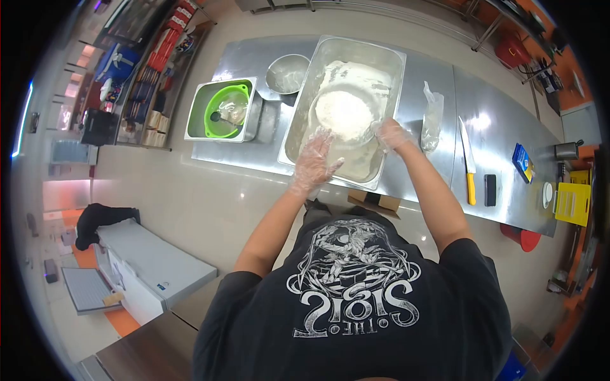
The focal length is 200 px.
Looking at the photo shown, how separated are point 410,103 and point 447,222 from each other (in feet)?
1.80

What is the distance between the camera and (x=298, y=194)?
1.763 feet

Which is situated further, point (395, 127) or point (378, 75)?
point (378, 75)

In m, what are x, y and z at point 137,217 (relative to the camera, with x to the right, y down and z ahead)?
(-2.586, 0.352, 2.048)

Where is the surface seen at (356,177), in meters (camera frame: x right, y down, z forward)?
(0.170, -0.060, 0.686)

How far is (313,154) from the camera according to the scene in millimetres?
532

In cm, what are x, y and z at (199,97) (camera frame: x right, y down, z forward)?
(-49.3, -43.2, 69.2)

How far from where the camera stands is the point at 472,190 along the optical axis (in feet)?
1.99

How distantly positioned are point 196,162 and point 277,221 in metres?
2.05

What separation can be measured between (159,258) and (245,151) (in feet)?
6.17

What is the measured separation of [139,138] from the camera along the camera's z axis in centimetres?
171.7

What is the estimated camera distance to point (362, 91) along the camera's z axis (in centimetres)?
53.2

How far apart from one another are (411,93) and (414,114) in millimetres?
90

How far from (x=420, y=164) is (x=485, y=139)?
59.4 centimetres

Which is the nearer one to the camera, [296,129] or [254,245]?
[254,245]

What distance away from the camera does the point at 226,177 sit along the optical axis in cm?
184.3

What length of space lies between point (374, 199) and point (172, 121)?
253.1cm

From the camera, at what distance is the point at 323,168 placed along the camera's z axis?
544 mm

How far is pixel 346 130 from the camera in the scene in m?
0.57

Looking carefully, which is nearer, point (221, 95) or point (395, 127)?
point (395, 127)

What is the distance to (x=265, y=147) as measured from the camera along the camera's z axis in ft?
2.61
